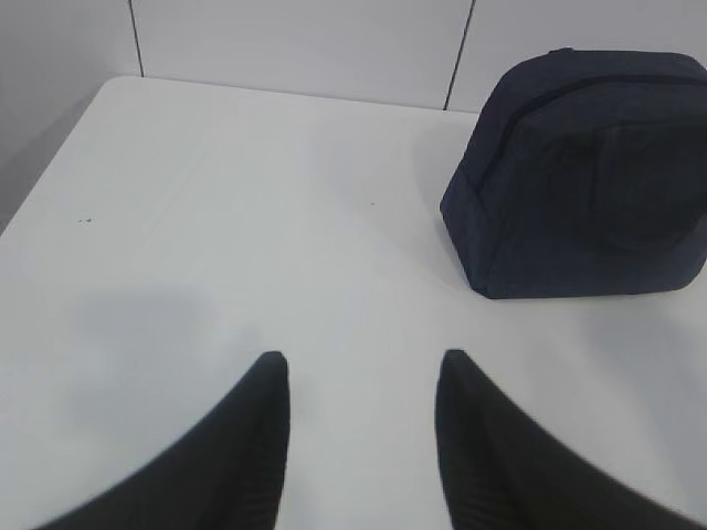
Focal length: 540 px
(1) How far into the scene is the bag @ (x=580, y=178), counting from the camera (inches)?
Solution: 14.4 in
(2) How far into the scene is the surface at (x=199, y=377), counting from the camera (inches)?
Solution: 13.5 in
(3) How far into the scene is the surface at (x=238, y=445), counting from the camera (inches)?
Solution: 3.2 in
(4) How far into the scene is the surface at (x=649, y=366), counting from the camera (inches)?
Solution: 15.5 in
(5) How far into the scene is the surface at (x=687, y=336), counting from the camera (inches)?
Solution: 16.6 in
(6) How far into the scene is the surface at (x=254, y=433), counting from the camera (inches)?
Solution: 3.4 in
